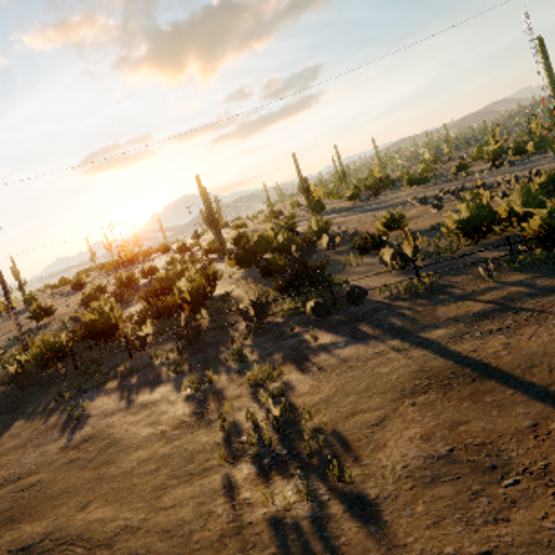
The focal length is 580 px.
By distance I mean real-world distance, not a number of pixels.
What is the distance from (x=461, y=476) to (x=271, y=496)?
246 centimetres

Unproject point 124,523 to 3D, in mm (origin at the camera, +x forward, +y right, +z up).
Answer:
(8777, -2405, -3817)

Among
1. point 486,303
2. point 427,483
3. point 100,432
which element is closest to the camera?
point 427,483

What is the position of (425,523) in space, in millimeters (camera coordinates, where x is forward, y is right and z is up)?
(6926, 1611, -2792)

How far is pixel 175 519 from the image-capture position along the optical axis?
8480 millimetres

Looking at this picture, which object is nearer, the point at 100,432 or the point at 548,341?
the point at 548,341

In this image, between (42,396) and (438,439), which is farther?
(42,396)

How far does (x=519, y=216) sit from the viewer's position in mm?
23617

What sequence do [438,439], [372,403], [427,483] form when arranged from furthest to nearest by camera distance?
[372,403]
[438,439]
[427,483]

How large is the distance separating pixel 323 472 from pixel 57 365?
53.1ft

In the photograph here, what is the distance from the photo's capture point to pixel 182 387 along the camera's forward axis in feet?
48.7

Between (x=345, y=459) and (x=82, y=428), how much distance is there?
26.3 ft

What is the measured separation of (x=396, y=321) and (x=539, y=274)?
4.14 metres

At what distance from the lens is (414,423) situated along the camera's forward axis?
9584 mm

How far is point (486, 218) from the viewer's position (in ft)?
76.8

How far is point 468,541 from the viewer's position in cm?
641

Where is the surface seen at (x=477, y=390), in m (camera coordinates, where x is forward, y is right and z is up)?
(10.26, 3.23, -1.90)

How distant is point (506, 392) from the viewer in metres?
9.89

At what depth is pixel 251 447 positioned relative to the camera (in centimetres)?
1043

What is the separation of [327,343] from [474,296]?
4.15 metres

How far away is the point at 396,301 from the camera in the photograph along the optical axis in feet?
60.0

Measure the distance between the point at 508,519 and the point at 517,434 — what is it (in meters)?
2.04

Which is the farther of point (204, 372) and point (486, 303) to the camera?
point (204, 372)
